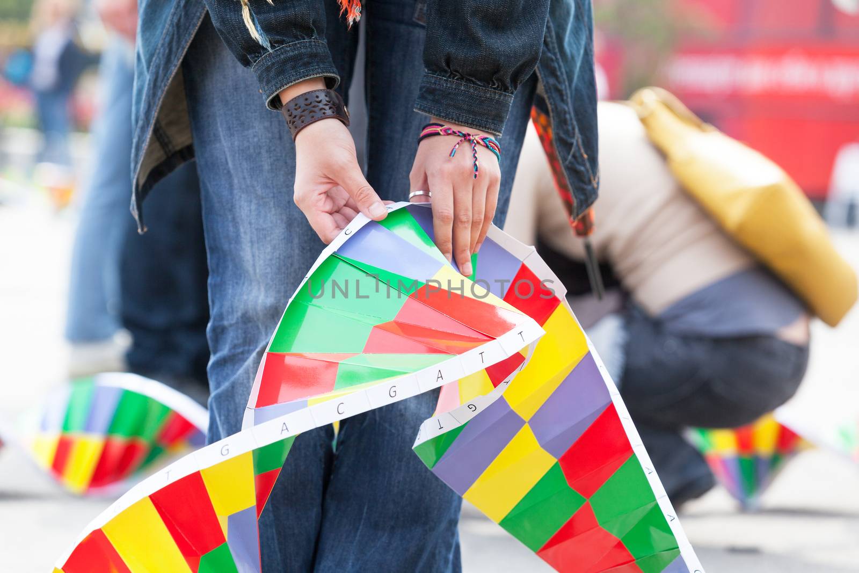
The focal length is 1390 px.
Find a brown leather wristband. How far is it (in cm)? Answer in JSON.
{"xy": [313, 109], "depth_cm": 139.1}
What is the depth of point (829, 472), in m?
2.45
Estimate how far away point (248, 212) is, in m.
1.48
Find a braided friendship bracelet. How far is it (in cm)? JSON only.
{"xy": [463, 137], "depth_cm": 140.7}
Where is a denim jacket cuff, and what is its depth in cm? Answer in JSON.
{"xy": [464, 103], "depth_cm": 140.7}
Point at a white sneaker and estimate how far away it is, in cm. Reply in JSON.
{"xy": [99, 356], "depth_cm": 269.7}
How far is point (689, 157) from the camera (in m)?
2.11
